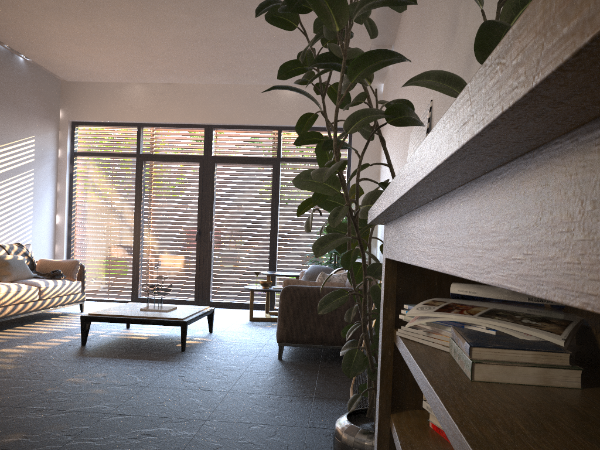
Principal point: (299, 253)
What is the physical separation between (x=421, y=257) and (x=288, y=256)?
24.6 ft

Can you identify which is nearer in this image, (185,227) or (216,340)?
(216,340)

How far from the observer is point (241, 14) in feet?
17.6

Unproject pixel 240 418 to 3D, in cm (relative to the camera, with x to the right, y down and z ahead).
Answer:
(-36, 99, 314)

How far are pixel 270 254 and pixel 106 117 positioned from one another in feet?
11.2

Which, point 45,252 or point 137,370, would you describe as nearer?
point 137,370

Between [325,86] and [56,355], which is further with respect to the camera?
[56,355]

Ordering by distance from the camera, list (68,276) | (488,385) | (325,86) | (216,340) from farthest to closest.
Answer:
(68,276)
(216,340)
(325,86)
(488,385)

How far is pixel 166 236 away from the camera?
8417 mm

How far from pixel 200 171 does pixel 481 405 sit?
7.91m

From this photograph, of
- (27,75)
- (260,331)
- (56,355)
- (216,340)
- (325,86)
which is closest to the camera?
(325,86)

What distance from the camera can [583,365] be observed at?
3.39 ft

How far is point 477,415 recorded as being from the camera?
69 cm

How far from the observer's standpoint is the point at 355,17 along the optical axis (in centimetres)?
166

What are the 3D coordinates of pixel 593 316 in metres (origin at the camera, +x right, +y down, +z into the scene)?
(0.58, 0.12, 1.02)

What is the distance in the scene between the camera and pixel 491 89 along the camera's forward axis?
270 mm

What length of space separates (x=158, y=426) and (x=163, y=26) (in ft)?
14.9

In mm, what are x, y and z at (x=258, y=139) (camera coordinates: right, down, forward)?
(-659, -1825, 8276)

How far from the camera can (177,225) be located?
8400 millimetres

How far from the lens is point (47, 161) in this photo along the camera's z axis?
317 inches

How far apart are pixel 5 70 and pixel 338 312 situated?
5738 millimetres

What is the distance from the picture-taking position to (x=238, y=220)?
832cm

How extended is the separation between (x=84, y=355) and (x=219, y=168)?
14.4 ft
